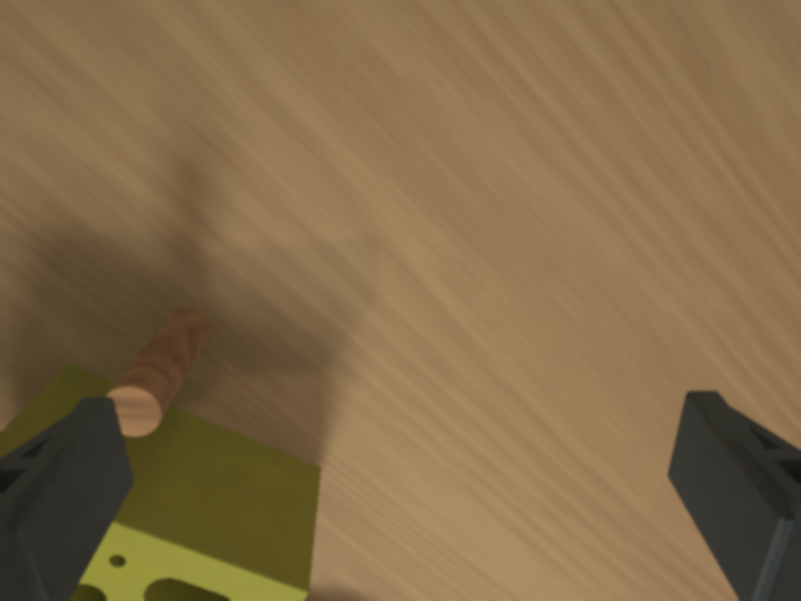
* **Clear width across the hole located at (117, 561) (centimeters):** 0.6 centimeters
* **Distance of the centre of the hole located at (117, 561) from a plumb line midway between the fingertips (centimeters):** 12.8 centimeters
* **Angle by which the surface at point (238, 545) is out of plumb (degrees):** 0 deg
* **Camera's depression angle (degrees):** 69 deg
